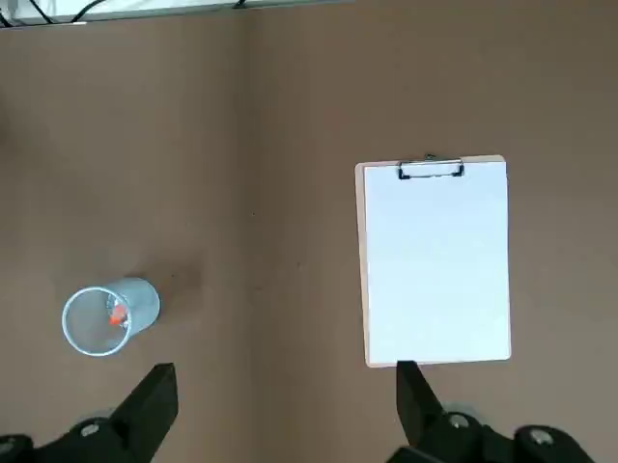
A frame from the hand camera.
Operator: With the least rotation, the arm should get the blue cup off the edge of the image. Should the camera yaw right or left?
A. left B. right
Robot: B.
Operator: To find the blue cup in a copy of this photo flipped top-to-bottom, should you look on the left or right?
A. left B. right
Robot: A.
